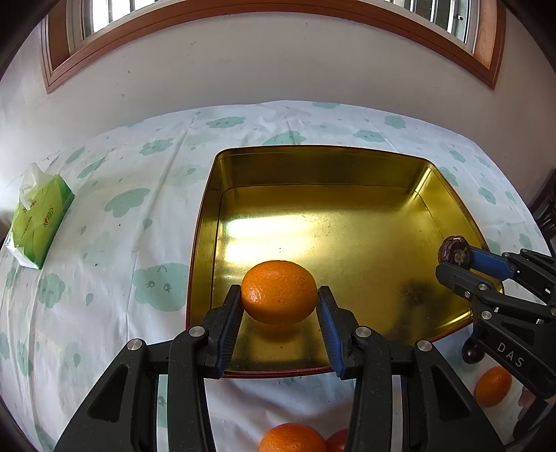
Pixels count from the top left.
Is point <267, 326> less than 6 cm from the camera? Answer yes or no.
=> no
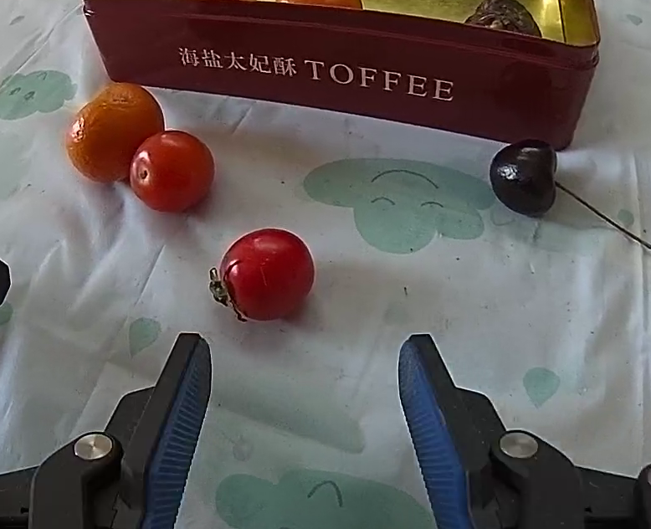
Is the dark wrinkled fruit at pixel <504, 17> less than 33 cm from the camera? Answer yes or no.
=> yes
